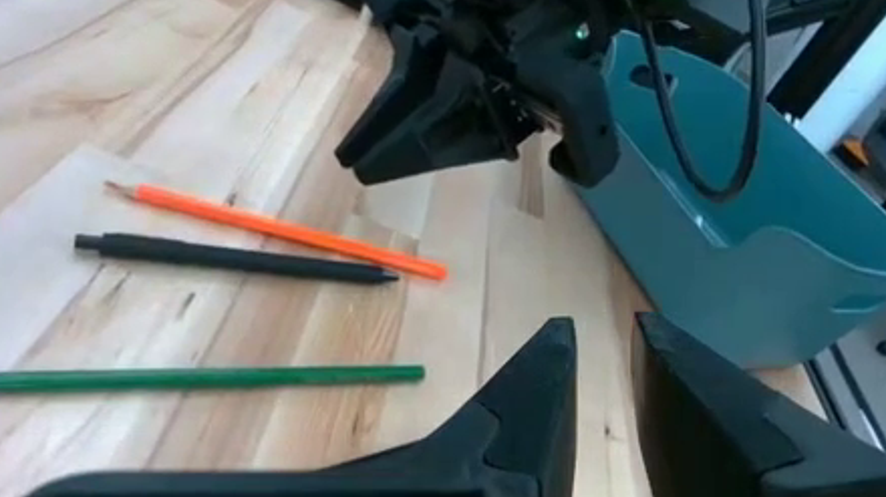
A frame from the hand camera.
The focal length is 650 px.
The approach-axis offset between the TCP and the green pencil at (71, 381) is 10 cm.
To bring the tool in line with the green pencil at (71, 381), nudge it left.
